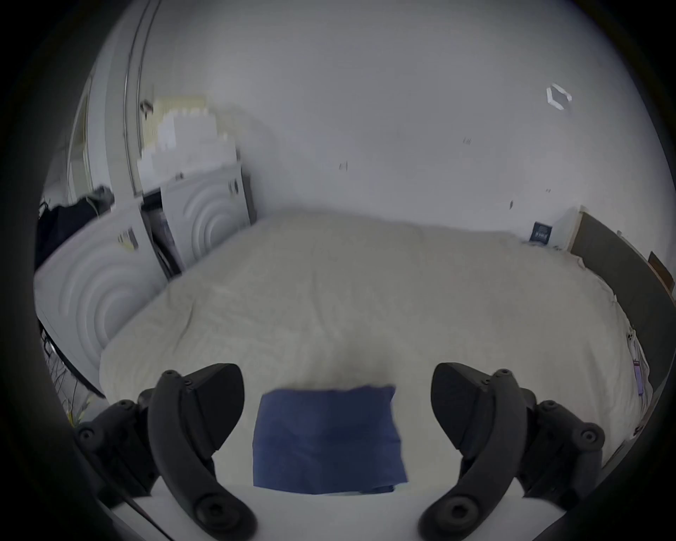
camera-nearest of the spot at pixel [427, 234] and the spot at pixel [395, 421] ... the spot at pixel [395, 421]
